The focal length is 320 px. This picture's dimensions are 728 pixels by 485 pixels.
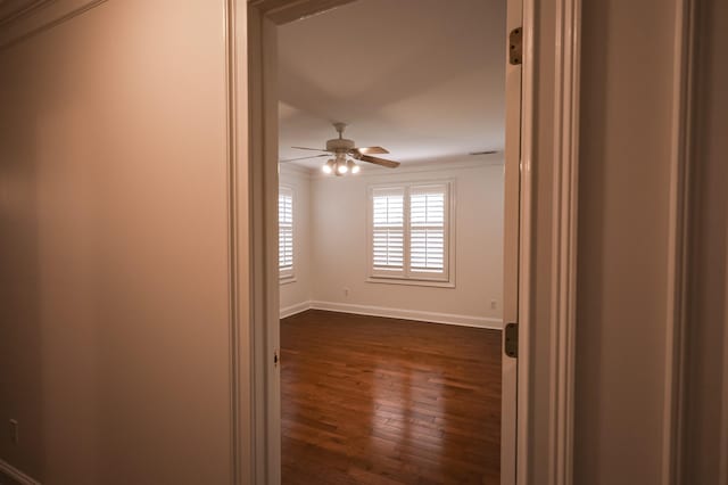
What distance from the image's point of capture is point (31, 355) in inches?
63.0

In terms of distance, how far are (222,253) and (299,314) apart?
4.70 metres

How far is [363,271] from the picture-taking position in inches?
219

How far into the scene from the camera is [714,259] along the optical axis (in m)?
0.60

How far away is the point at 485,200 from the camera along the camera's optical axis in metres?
4.68

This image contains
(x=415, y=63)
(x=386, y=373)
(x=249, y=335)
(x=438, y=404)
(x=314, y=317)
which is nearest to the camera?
(x=249, y=335)

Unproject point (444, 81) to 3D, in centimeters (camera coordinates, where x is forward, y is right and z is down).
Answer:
(229, 57, -113)

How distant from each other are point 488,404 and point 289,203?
4007 millimetres

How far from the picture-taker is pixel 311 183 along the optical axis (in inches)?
231

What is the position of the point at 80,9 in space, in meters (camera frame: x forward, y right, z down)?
(1.35, -1.18, -0.97)

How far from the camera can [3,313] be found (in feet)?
5.59

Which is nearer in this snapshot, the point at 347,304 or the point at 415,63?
the point at 415,63

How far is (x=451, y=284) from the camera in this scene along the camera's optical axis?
16.1 feet

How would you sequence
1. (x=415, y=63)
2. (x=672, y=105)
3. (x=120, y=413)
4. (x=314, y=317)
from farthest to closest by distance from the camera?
1. (x=314, y=317)
2. (x=415, y=63)
3. (x=120, y=413)
4. (x=672, y=105)

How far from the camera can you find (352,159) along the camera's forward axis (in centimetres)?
351

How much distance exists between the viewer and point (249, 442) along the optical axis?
1033 mm

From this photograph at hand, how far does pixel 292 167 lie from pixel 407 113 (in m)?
2.89

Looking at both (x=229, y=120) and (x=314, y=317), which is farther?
(x=314, y=317)

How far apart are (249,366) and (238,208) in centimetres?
50

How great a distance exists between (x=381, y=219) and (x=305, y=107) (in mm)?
2823

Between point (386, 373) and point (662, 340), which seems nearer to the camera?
point (662, 340)

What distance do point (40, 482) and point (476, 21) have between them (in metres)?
3.18

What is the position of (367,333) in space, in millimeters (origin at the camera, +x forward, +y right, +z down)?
(4574, 56, 1276)
